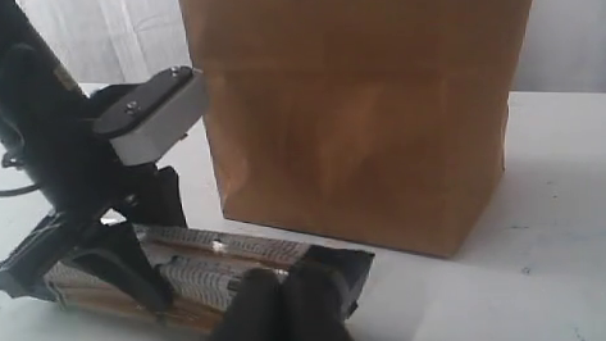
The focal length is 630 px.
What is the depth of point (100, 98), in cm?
41.4
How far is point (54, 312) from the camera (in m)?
0.507
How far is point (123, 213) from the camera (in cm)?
43.9
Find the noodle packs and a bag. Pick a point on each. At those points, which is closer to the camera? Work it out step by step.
Noodle packs: at (206, 267), depth ≈ 38.3 cm
Bag: at (360, 62), depth ≈ 43.4 cm
Compare the depths: 38.3 < 43.4
Answer: noodle packs
